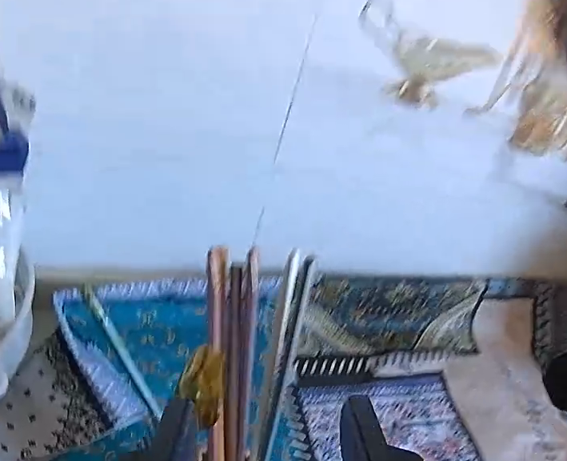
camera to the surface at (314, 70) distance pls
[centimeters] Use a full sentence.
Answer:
From where the picture was taken, the surface at (314, 70) is about 36.8 centimeters away.
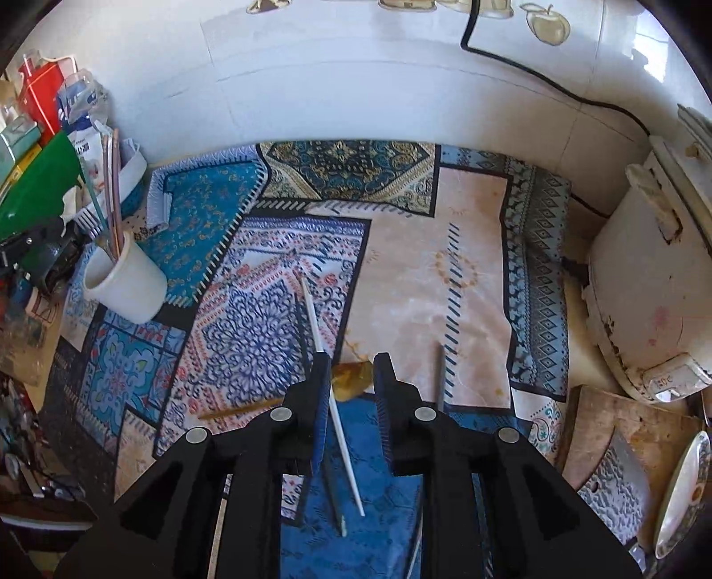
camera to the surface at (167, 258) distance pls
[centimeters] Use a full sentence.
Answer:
From where the picture was taken, the surface at (167, 258) is about 33.2 centimeters away.
